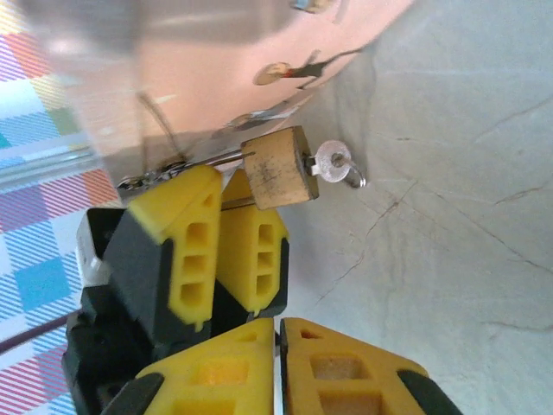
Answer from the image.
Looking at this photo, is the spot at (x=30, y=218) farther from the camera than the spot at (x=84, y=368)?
Yes
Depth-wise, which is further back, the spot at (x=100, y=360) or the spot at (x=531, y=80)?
The spot at (x=100, y=360)
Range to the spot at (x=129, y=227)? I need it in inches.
5.5 inches
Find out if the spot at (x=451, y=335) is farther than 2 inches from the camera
Yes
